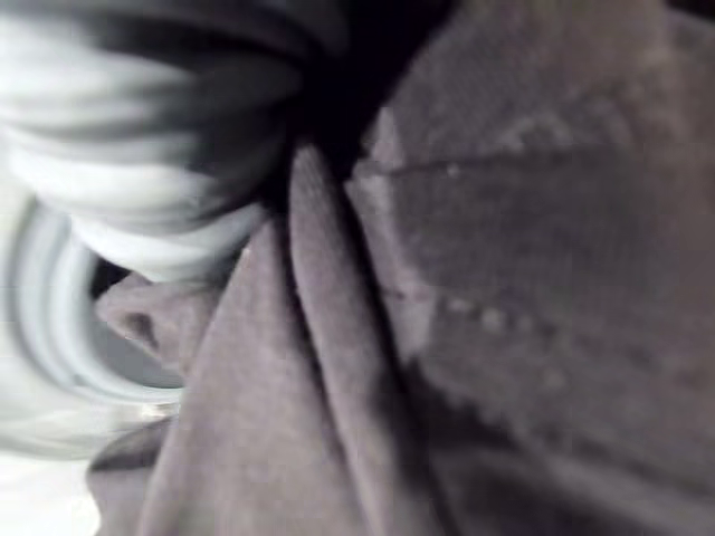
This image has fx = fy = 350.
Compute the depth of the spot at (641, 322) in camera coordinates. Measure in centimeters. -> 3.8 cm.
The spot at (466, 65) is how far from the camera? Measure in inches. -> 2.2 in.
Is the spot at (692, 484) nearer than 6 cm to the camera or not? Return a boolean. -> True
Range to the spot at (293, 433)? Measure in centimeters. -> 5.9 cm.
